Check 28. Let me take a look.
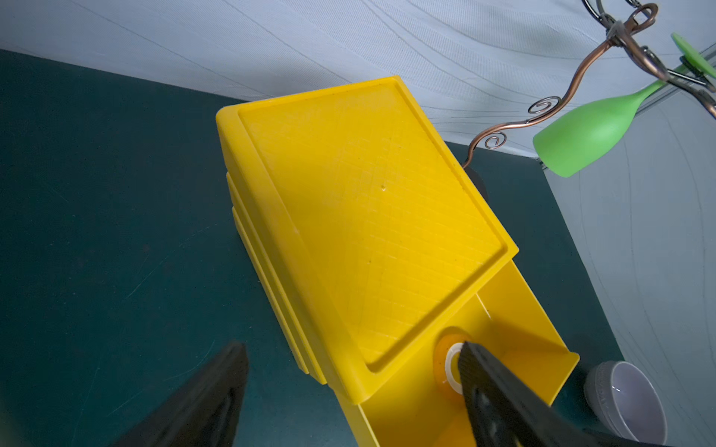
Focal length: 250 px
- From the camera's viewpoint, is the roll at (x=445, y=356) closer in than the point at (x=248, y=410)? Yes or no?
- Yes.
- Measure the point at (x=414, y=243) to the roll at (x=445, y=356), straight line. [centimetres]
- 11.3 cm.
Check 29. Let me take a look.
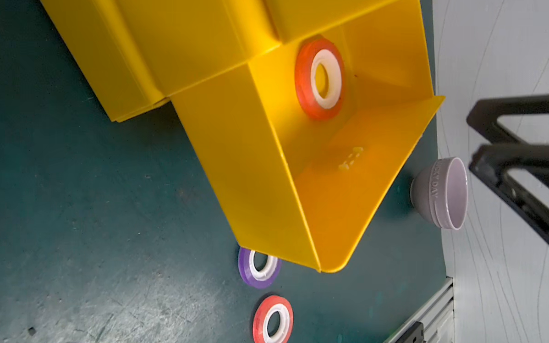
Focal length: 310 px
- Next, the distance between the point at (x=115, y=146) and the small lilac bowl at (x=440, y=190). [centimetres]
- 48.8 cm.
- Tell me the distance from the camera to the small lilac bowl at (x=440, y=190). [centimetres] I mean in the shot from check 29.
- 51.8 cm.
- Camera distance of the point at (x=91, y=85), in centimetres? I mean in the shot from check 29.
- 18.2 cm.
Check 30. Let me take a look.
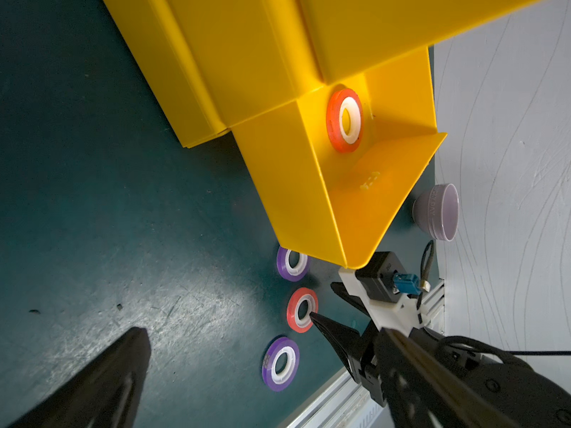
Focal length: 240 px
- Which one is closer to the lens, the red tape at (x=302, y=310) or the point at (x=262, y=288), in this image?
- The point at (x=262, y=288).
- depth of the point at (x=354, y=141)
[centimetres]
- 25.9 cm.
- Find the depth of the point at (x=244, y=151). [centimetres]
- 14.8 cm.
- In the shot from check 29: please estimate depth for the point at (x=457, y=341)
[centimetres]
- 75.3 cm.
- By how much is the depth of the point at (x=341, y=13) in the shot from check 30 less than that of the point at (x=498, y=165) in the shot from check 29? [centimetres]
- 12.1 cm.
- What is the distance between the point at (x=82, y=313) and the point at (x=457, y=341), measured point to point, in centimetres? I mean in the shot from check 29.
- 84.2 cm.
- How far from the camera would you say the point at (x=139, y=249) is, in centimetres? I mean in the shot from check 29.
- 20.7 cm.
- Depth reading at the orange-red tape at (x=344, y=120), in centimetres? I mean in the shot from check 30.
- 24.8 cm.
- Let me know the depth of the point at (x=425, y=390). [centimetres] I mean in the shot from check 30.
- 7.4 cm.
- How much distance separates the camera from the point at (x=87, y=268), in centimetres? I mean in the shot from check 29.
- 18.1 cm.
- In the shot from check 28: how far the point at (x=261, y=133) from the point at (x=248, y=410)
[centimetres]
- 29.5 cm.
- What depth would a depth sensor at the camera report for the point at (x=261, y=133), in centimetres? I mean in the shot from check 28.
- 17.9 cm.
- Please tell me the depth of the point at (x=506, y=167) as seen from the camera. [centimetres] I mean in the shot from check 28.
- 63.6 cm.
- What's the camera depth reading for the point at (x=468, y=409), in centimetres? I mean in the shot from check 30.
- 6.2 cm.
